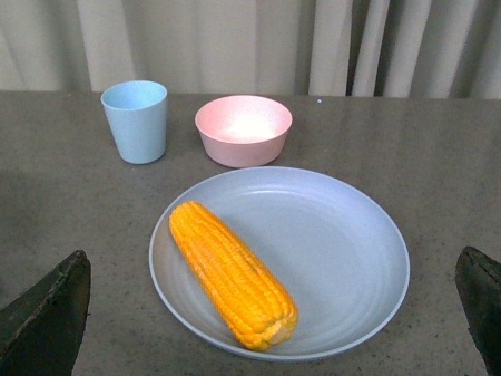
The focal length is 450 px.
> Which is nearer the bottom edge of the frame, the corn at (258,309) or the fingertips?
The corn at (258,309)
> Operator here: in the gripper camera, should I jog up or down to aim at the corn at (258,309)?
Down
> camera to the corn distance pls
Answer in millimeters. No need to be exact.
~313 millimeters
